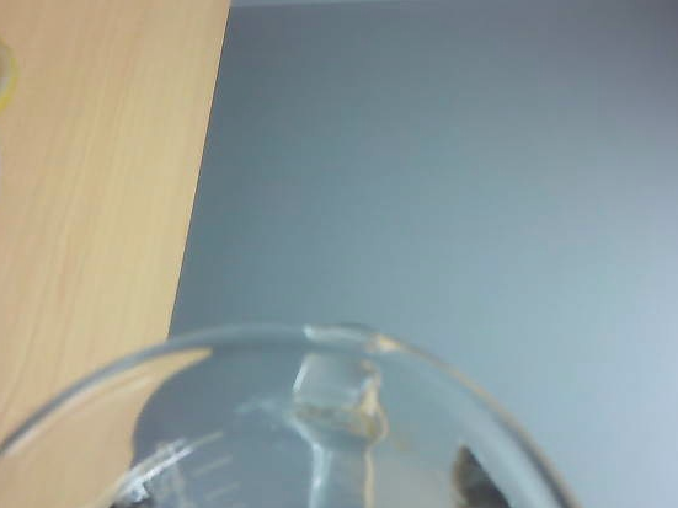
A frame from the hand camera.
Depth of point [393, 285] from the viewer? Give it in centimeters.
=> It's 167.7 centimeters away.
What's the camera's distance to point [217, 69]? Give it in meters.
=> Approximately 0.769 meters.
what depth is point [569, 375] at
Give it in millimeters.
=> Around 1448 millimeters.
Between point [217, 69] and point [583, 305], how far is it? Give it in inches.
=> Approximately 47.0 inches.
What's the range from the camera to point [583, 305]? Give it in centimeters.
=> Roughly 152.0 centimeters from the viewpoint.
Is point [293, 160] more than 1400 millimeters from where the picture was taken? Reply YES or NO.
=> YES
